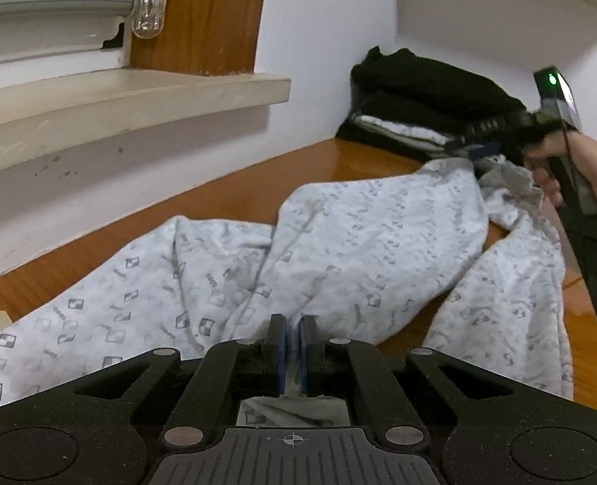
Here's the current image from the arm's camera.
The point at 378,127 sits 63.3 cm from the camera.
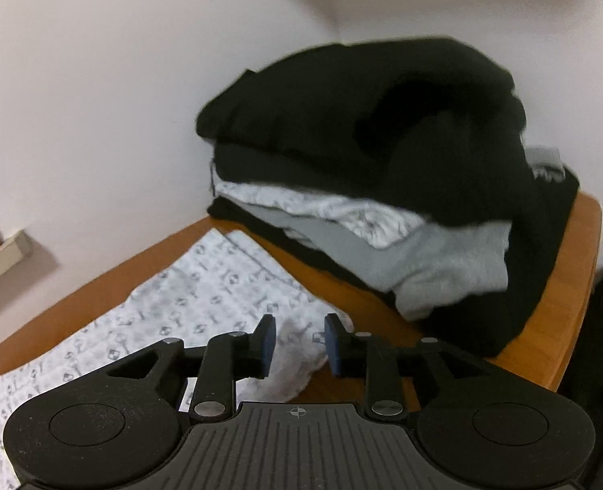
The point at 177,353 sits 8.4 cm from the camera.
